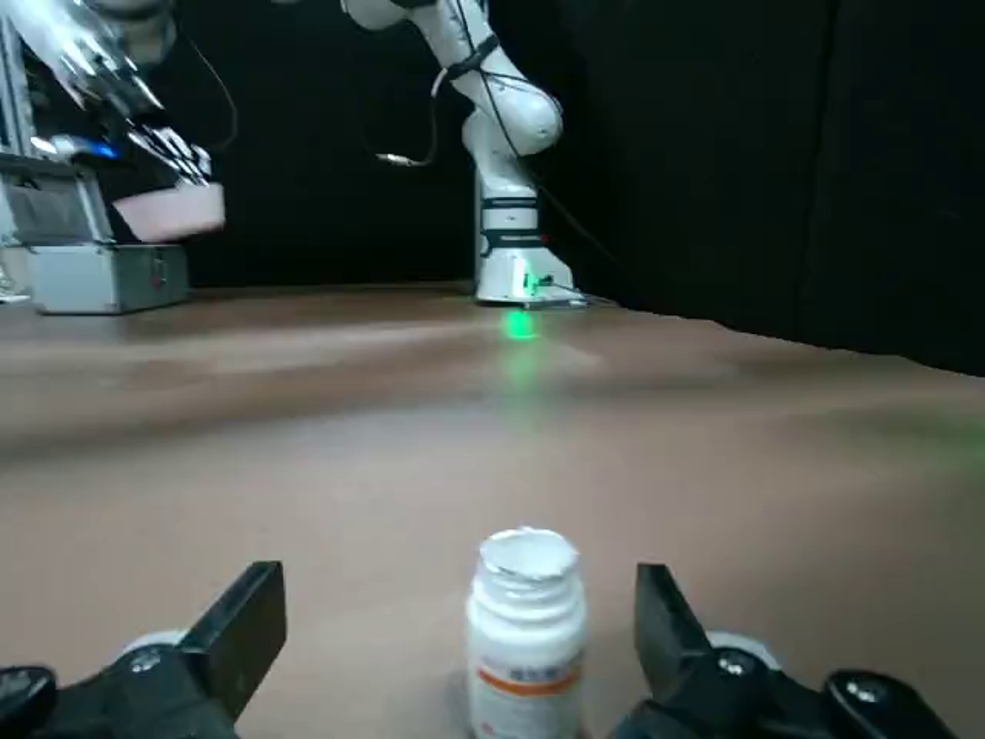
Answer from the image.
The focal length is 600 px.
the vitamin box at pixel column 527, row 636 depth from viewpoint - 6 inches.
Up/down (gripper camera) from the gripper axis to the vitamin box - Down.
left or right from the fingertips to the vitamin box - Right.
